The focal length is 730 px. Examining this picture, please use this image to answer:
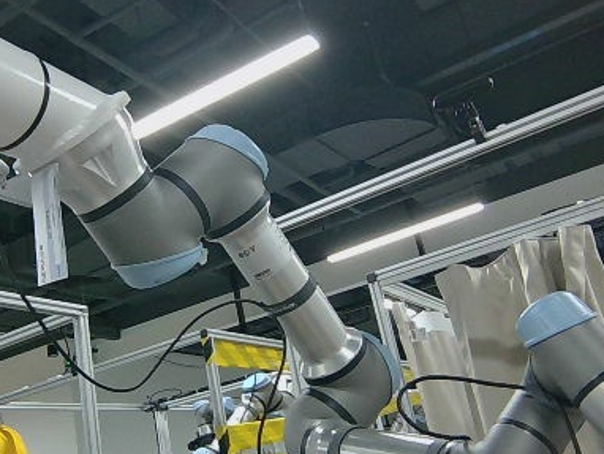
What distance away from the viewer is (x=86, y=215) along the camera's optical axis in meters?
0.910

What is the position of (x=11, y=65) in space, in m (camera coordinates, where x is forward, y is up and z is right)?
(0.765, 0.175, -0.313)

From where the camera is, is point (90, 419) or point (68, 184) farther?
point (90, 419)

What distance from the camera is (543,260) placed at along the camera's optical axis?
80.23 inches

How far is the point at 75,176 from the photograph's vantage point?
85.8 cm

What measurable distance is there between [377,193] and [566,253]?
0.633m

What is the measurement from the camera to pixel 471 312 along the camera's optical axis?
2.117 metres

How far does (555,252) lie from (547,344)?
4.337 ft

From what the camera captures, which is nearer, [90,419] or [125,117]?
[125,117]

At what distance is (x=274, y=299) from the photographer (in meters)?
1.069

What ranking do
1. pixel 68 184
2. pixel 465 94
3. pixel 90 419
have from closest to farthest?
pixel 68 184 < pixel 465 94 < pixel 90 419

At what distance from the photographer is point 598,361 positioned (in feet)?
2.438

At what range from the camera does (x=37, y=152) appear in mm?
824

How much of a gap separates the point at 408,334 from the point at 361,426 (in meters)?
1.390

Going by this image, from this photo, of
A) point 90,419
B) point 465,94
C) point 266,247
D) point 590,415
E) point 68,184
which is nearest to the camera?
point 590,415

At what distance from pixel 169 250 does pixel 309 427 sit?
0.321m

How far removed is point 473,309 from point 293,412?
45.29 inches

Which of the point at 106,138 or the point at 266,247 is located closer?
the point at 106,138

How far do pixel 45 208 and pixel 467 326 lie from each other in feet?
4.984

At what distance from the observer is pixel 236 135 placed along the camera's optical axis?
105.0 centimetres

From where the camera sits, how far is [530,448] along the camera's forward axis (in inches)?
31.25

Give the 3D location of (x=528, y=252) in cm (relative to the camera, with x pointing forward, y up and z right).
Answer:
(203.5, -6.9, 60.4)

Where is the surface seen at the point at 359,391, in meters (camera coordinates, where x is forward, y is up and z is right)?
(1.087, -0.242, 0.084)
